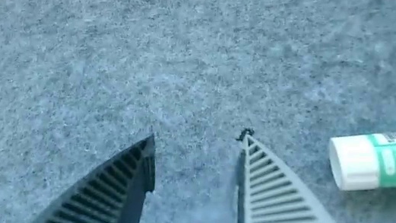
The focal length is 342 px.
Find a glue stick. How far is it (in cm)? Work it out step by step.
Pixel: (370, 161)
Edges: (367, 135), (372, 188)
Apparent size = √((372 - 367)² + (188 - 135)²) = 53 px
Physical size ≈ 1.9 cm
Depth = focal length × physical size / apparent size = 342 × 1.9 / 53 = 12.3 cm
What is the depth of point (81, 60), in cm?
19.4
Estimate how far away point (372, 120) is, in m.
0.139
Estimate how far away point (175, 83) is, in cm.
17.1
